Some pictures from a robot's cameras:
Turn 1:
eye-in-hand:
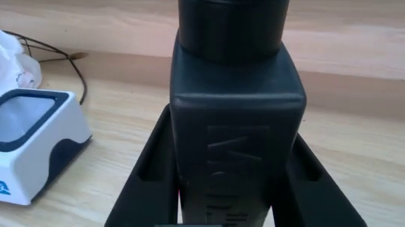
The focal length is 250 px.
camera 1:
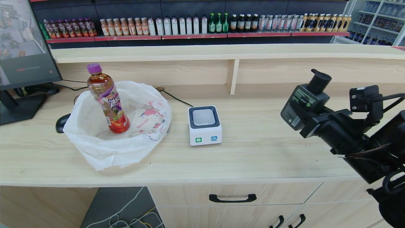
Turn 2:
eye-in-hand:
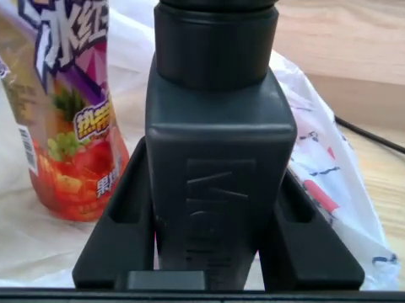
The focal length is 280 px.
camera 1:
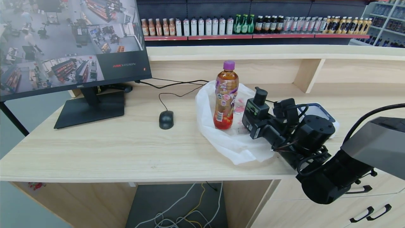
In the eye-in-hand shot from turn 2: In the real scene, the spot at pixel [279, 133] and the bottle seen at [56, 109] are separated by 11 centimetres, point to point.
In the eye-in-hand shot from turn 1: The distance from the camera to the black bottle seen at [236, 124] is 6 centimetres.
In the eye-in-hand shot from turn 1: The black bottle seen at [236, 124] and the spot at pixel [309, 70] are 46 centimetres apart.
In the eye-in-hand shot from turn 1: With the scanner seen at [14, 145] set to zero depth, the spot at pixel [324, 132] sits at 9 centimetres.
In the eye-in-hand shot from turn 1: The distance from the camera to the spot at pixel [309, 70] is 47 centimetres.
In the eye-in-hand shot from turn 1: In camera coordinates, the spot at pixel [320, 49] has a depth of 44 centimetres.
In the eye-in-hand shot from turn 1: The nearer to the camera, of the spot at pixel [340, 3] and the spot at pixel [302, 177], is the spot at pixel [302, 177].
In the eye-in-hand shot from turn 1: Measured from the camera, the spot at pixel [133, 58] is 57 centimetres away.
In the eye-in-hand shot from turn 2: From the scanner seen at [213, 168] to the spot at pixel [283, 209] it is 4 centimetres.
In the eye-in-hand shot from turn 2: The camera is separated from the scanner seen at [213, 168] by 7 centimetres.
